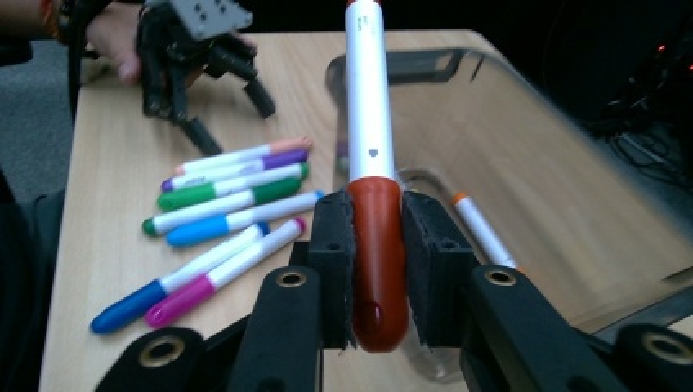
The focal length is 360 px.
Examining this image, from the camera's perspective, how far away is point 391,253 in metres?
0.10

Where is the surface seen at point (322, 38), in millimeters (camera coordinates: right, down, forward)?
(-34, -237, 531)

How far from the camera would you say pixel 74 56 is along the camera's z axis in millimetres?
357

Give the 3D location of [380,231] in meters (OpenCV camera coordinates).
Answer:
(0.010, 0.011, 0.109)

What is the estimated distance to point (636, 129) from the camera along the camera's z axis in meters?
1.71

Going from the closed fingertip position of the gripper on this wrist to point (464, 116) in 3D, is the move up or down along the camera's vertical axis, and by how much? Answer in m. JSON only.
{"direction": "up", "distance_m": 0.082}

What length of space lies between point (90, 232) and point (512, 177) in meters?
0.35

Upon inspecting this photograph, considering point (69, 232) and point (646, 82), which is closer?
point (69, 232)

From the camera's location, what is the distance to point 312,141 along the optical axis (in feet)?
1.28

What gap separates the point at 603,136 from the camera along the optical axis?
1648mm

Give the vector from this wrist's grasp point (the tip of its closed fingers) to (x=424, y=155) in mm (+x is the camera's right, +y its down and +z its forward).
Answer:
(75, -49, 268)

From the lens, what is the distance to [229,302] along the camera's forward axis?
26.4 cm

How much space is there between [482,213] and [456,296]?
0.30 meters

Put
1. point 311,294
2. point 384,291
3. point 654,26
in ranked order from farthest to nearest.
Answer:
1. point 654,26
2. point 384,291
3. point 311,294

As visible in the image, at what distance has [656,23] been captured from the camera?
1245mm

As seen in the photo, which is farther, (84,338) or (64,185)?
(64,185)

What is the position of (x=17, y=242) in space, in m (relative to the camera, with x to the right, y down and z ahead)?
(-0.284, 0.040, 0.305)

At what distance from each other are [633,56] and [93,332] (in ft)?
5.80

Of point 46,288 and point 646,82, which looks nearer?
point 46,288

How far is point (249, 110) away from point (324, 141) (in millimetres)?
95

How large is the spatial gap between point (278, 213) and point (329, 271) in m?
0.24

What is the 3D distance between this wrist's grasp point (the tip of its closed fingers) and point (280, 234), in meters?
0.19

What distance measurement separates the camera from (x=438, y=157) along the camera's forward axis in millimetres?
379

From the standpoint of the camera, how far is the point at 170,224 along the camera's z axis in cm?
28.3

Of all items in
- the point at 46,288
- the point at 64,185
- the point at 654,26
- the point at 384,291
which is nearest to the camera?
the point at 384,291

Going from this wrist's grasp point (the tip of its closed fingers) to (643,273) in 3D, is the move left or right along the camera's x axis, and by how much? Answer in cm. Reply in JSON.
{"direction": "right", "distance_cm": 18.3}

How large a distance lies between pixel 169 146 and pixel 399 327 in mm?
331
